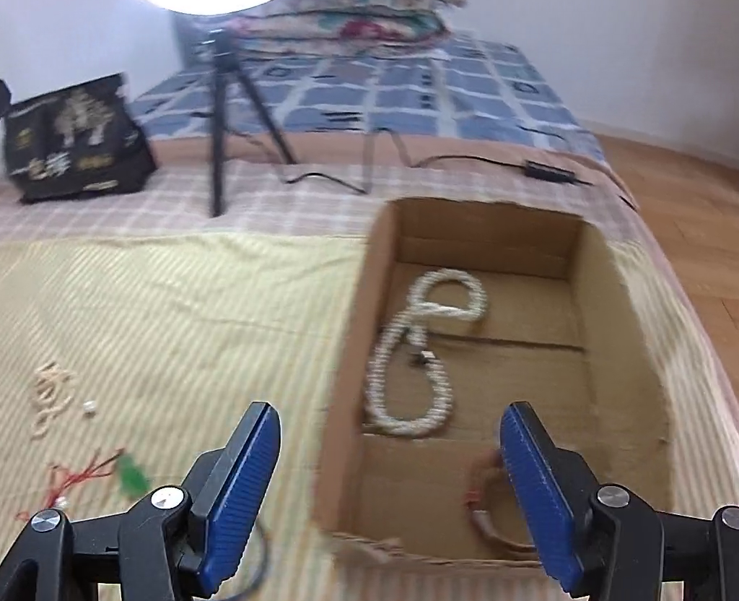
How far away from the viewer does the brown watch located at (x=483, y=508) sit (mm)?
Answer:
Looks like 197 mm.
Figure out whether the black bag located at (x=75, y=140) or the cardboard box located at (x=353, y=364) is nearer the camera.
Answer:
That would be the cardboard box.
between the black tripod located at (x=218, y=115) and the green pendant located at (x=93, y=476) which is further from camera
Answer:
I'd go with the black tripod.
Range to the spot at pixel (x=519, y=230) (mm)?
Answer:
Maybe 331 mm.
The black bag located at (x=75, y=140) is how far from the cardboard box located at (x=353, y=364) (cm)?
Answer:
approx 47.4 cm
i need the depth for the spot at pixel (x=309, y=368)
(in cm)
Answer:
29.1 cm.
